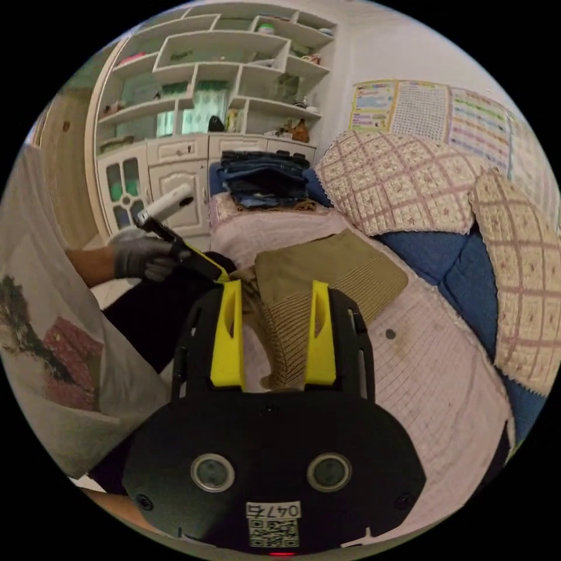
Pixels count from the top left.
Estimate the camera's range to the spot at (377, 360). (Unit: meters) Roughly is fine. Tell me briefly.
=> In camera coordinates, the spot at (377, 360) has a depth of 0.23 m.
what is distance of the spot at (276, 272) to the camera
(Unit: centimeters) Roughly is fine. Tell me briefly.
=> The spot at (276, 272) appears at a camera distance of 29 cm.
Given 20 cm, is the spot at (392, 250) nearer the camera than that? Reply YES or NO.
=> NO.
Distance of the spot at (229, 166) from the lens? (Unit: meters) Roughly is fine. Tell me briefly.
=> The distance from the camera to the spot at (229, 166) is 0.53 m.
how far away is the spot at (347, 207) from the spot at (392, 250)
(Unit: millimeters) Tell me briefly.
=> The spot at (347, 207) lies at a distance from the spot at (392, 250) of about 286 mm.
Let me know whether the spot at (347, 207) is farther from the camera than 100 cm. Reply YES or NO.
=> NO.
